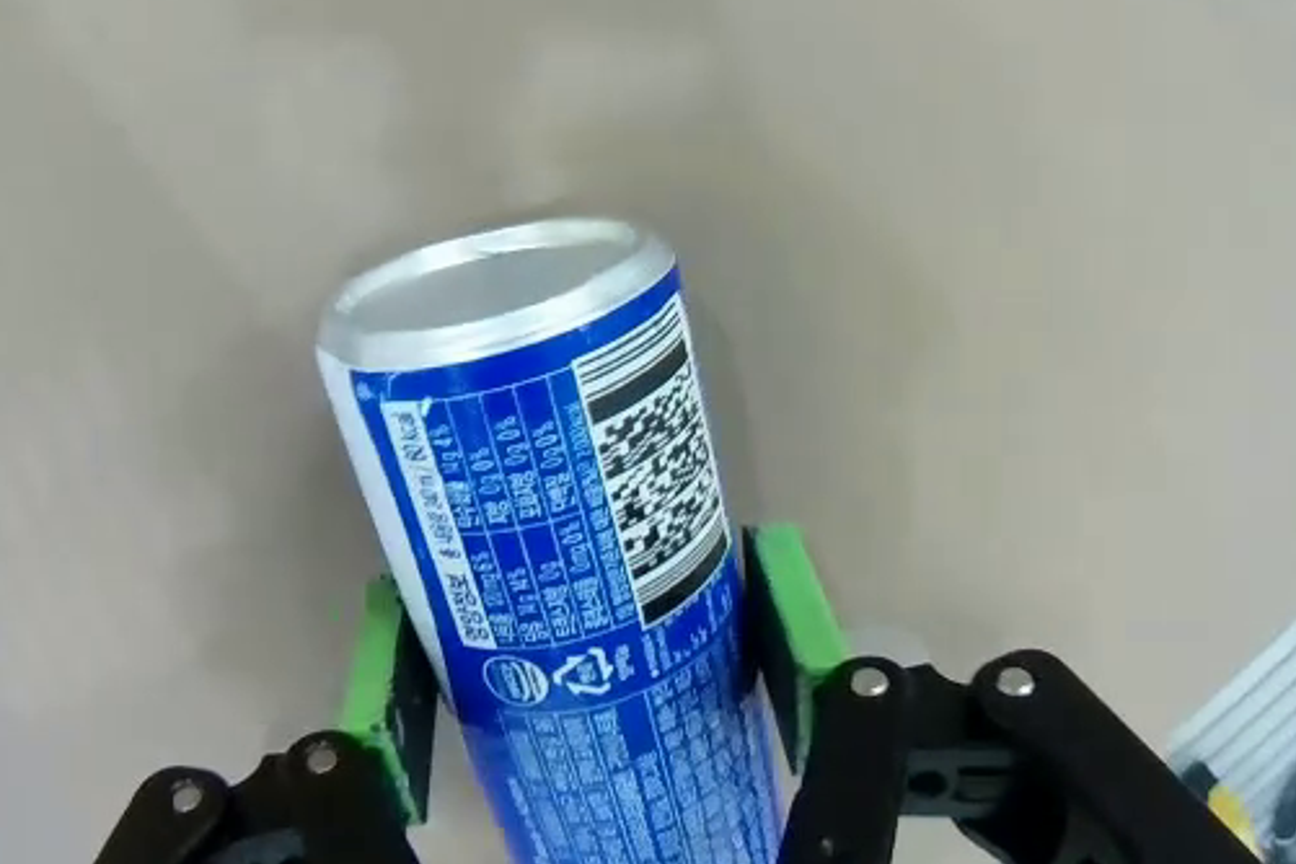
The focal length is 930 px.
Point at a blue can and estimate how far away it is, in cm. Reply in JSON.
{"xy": [547, 552], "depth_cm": 11.0}
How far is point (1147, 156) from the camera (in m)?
0.161
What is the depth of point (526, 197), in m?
0.155
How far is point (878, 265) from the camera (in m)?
0.164
